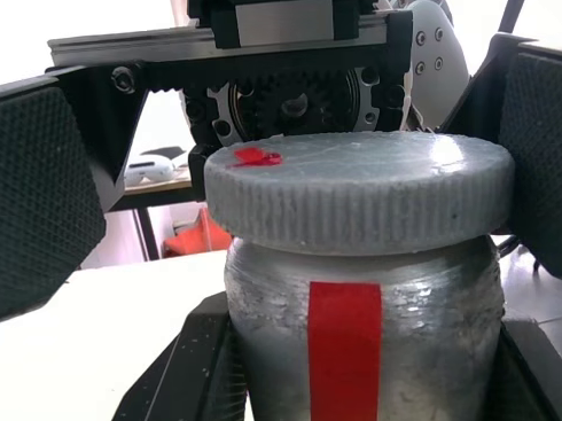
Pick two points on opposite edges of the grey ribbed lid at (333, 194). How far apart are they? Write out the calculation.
True size: about 4.5 cm
Endpoints: (205, 194), (510, 194)
Apparent size = 510 - 205 = 305 px
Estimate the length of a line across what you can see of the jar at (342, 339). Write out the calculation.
True size: about 4.1 cm
Endpoints: (239, 339), (496, 339)
Apparent size = 496 - 239 = 257 px
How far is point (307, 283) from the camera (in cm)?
6.3
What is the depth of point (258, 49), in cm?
9.9
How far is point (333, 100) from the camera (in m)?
0.108
